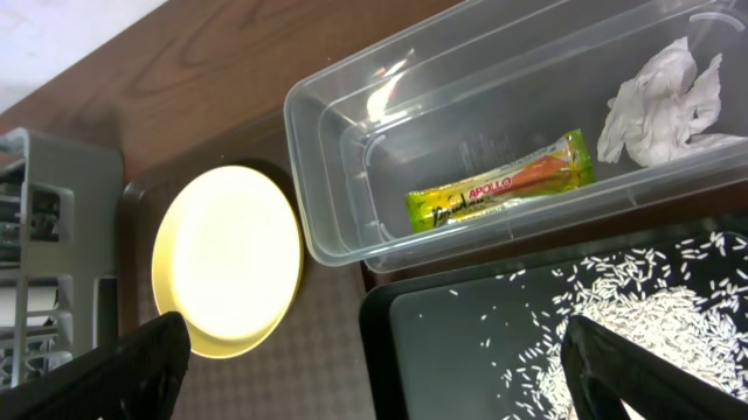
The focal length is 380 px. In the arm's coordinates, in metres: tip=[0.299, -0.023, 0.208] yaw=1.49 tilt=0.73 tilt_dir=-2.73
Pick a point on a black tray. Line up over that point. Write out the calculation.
Black tray: pixel (435, 377)
Going straight down, the gripper lands at: (481, 304)
Offset right in the image ≈ -0.038 m
Offset up in the image ≈ -0.056 m
Image right, in the arm's axes = (cos(yaw), sin(yaw)) = (cos(1.49), sin(1.49)) = (0.081, 0.997)
Image up, in the arm's axes = (-sin(yaw), cos(yaw)) = (-0.997, 0.081)
Move = offset right × image right + offset up × image up = -0.038 × (0.081, 0.997) + (-0.056) × (-0.997, 0.081) = (0.053, -0.042) m
New position = tip + move = (0.299, -0.023) + (0.053, -0.042) = (0.352, -0.065) m
Length of the move = √(0.053² + (-0.042)²) = 0.068 m
Lined up already (within 0.02 m)? 0.068 ≥ 0.02, so no
